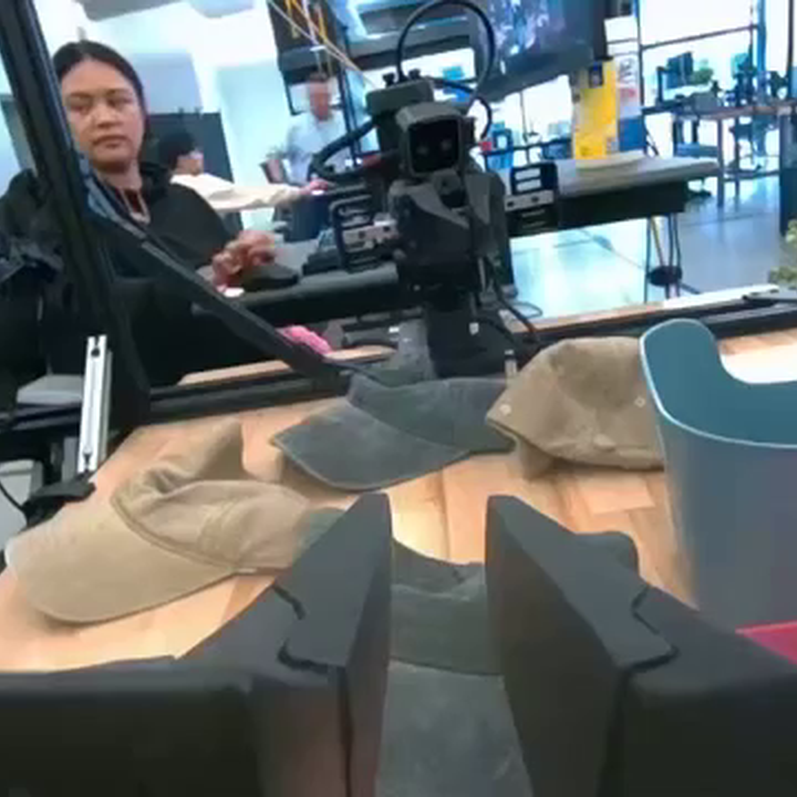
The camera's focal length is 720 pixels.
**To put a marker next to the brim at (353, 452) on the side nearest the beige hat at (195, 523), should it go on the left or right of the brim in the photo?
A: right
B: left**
B

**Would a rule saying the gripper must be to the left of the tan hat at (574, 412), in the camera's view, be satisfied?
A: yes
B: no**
A

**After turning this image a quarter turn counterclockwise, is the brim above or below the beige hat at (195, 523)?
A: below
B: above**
B

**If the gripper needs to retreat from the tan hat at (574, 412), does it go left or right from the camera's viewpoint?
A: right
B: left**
B

